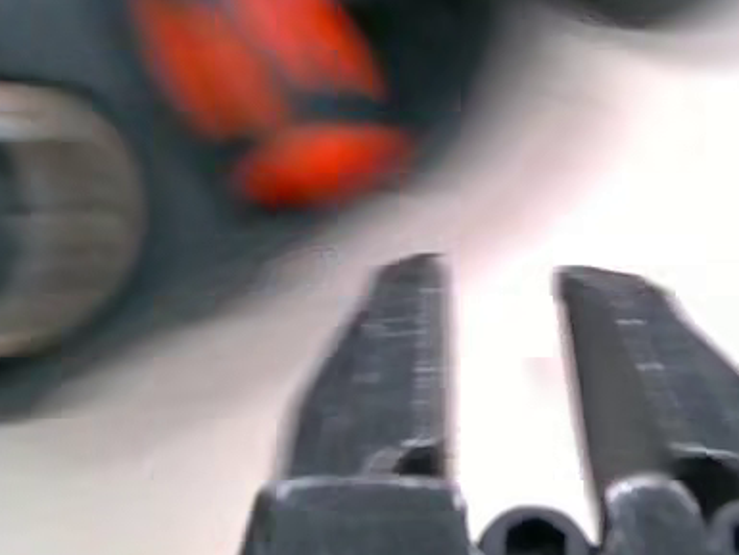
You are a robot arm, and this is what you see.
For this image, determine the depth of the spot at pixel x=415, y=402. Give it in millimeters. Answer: approx. 71 mm
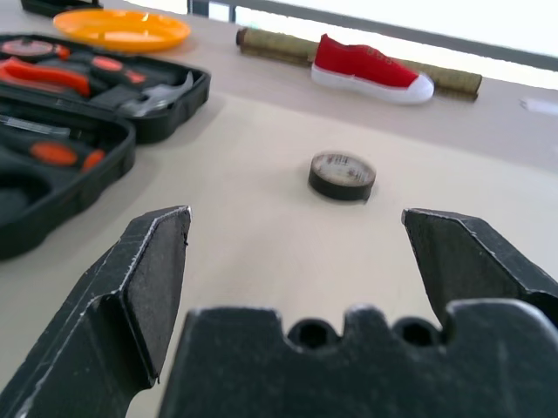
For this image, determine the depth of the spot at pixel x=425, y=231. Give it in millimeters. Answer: approx. 93 mm
